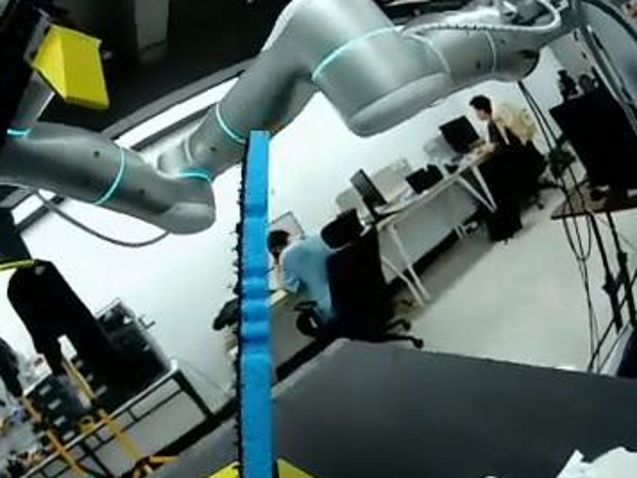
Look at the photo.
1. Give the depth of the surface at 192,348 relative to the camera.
2950 millimetres
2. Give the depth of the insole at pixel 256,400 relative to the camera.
58 millimetres
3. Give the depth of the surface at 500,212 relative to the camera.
3379 millimetres
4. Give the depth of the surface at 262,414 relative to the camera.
58 millimetres
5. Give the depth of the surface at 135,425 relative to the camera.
2672 millimetres
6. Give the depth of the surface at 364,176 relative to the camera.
3263 millimetres
